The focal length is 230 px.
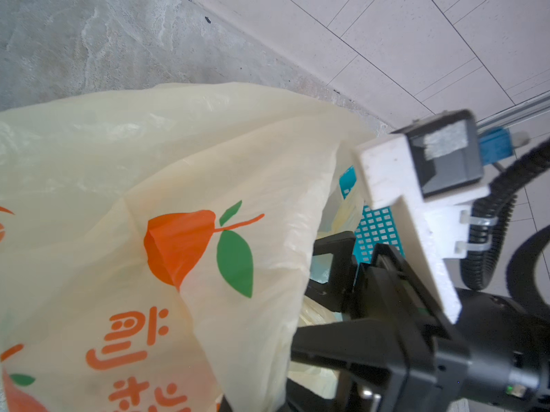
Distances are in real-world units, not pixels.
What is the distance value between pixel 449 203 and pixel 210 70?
367mm

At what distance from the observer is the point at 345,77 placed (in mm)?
561

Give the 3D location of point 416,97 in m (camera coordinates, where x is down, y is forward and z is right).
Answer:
(-0.253, 0.625, 0.347)

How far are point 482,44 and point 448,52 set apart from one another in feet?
0.181

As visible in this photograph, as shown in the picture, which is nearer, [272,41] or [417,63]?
[272,41]

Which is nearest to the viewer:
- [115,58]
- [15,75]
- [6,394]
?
[6,394]

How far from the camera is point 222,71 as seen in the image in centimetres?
37.4

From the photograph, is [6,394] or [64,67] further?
[64,67]

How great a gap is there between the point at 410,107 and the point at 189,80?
22.90 inches

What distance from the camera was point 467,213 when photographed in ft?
0.366

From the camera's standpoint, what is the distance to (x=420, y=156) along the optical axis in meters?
0.105

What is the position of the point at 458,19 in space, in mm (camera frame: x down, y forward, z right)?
(-315, 468, 328)

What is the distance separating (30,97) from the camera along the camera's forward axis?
0.215m

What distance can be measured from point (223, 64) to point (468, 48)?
496 mm

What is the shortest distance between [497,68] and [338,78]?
335mm

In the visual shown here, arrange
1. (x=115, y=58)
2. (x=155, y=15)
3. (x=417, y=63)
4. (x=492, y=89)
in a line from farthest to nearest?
(x=492, y=89) > (x=417, y=63) > (x=155, y=15) > (x=115, y=58)

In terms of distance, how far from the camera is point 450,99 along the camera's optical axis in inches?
25.05

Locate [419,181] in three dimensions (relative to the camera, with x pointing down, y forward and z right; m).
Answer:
(-0.009, 0.106, 0.061)

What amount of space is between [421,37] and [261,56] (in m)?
0.317

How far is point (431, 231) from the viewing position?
110 millimetres

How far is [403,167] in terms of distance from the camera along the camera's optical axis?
105 millimetres

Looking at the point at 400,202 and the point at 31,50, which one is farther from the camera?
the point at 31,50

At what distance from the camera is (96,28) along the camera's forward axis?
0.889 feet
